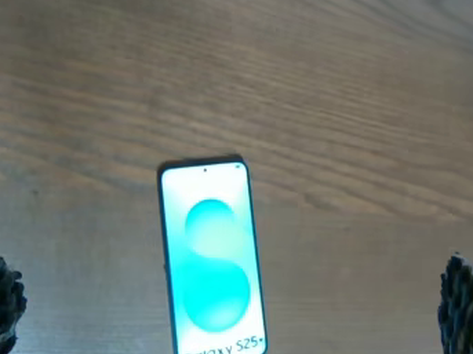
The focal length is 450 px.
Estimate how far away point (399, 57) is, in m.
0.471
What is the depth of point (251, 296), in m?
0.357
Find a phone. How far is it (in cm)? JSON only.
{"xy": [208, 226], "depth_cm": 35.1}
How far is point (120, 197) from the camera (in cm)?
33.4
